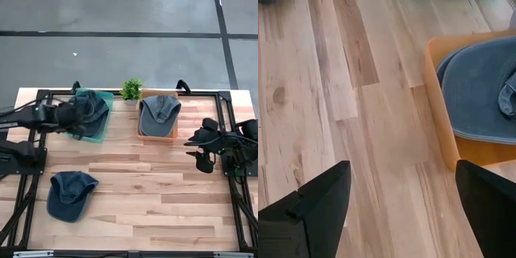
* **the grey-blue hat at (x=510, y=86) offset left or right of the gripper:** right 6.3 inches
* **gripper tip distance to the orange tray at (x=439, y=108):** 8.6 inches
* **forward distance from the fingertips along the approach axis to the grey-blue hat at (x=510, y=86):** 8.8 inches
